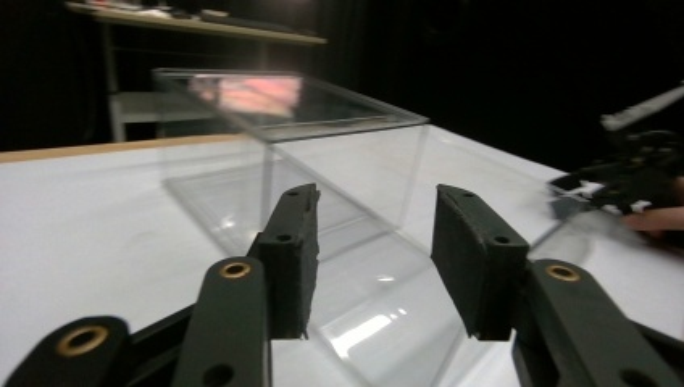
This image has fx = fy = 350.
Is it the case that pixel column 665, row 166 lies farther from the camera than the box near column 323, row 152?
yes
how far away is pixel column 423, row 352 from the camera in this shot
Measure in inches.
8.6 in
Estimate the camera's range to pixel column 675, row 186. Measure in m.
0.379 m
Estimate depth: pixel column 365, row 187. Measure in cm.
29.0 cm
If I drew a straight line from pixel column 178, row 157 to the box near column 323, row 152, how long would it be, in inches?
6.2 in
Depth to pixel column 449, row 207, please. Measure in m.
0.091 m
